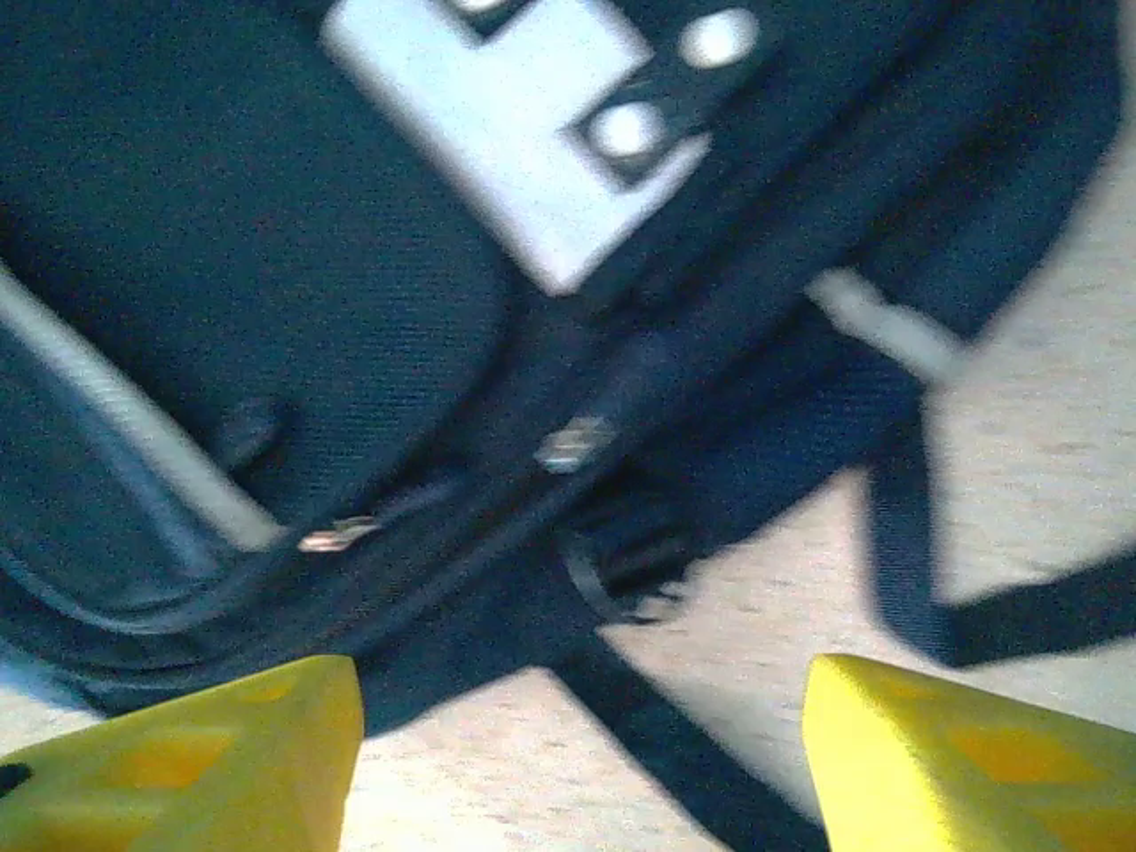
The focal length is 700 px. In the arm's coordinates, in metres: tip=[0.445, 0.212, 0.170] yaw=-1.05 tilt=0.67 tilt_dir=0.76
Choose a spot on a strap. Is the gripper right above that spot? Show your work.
Strap: at (739, 808)
Where the gripper would land: (656, 620)
Offset right in the picture ~ 0.023 m
Offset up in the picture ~ -0.063 m
Picture right, in the arm's axes = (cos(yaw), sin(yaw)) = (cos(-1.05), sin(-1.05)) = (0.498, -0.867)
Picture up, in the arm's axes = (-sin(yaw), cos(yaw)) = (0.867, 0.498)
Move = offset right * picture right + offset up * picture up = 0.023 * (0.498, -0.867) + (-0.063) * (0.867, 0.498) = (-0.043, -0.051) m
Goal = tip + move = (0.445, 0.212) + (-0.043, -0.051) = (0.402, 0.161) m
Length of the move = sqrt((-0.043)**2 + (-0.051)**2) = 0.067 m
Lined up (within 0.02 m)? 0.067 >= 0.02, so no
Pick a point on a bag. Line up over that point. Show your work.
Bag: at (428, 320)
Where the gripper would land: (656, 620)
Offset right in the picture ~ -0.056 m
Offset up in the picture ~ 0.084 m
Picture right, in the arm's axes = (cos(yaw), sin(yaw)) = (cos(-1.05), sin(-1.05)) = (0.498, -0.867)
Picture up, in the arm's axes = (-sin(yaw), cos(yaw)) = (0.867, 0.498)
Move = offset right * picture right + offset up * picture up = -0.056 * (0.498, -0.867) + 0.084 * (0.867, 0.498) = (0.045, 0.090) m
Goal = tip + move = (0.445, 0.212) + (0.045, 0.090) = (0.490, 0.302) m
Length of the move = sqrt(0.045**2 + 0.090**2) = 0.101 m
Lined up to begin with (within 0.02 m)? 0.101 >= 0.02, so no
